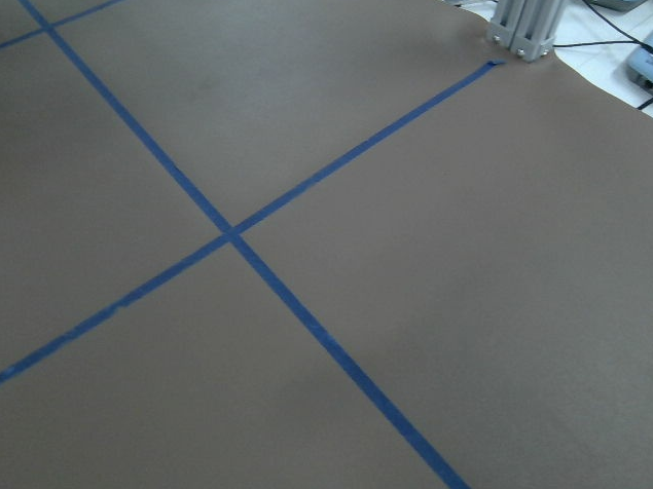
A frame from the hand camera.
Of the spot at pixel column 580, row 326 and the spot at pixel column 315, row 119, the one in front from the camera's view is the spot at pixel column 580, row 326.
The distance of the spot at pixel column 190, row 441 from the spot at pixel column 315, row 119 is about 0.312 m.
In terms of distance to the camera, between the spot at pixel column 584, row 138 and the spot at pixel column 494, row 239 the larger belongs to the spot at pixel column 584, row 138.
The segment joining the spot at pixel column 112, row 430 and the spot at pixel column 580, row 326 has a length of 0.334 m.
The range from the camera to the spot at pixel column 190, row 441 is 0.308 m.
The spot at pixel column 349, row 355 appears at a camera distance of 0.338 m.
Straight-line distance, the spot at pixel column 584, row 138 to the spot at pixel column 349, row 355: 0.317 m.
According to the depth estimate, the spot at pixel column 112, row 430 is 0.312 m from the camera.
